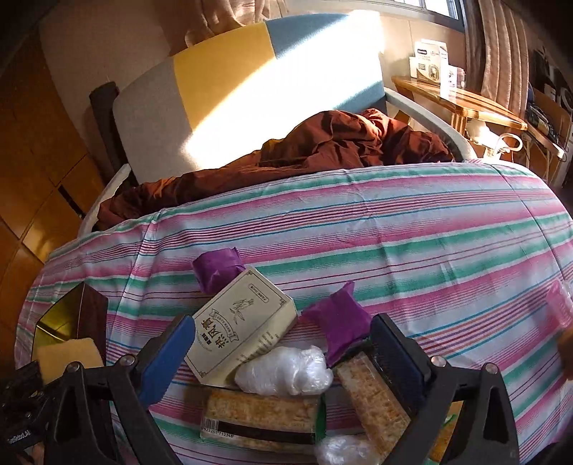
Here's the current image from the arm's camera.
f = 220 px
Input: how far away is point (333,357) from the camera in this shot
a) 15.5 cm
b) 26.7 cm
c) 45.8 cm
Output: a
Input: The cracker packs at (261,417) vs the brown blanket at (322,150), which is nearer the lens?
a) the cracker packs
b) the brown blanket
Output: a
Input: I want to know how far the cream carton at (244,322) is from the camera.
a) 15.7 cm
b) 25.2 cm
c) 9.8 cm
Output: a
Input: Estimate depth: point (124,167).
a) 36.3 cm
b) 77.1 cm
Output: b
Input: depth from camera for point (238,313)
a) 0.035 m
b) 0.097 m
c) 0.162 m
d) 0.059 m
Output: c
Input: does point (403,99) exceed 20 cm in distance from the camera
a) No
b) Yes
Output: b
